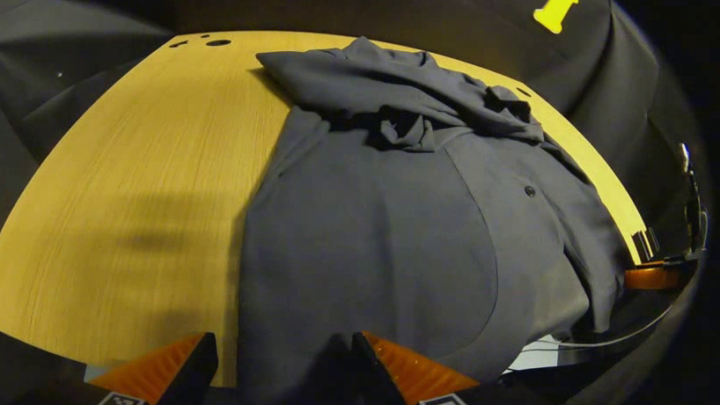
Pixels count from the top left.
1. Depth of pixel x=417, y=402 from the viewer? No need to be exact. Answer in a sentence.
Pixel x=417, y=402 is at a depth of 7 cm.
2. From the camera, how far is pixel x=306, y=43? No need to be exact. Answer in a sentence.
From where the picture was taken, pixel x=306, y=43 is about 51 cm away.
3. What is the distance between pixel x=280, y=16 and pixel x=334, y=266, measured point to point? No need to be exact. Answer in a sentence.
The distance from pixel x=280, y=16 to pixel x=334, y=266 is 66 cm.
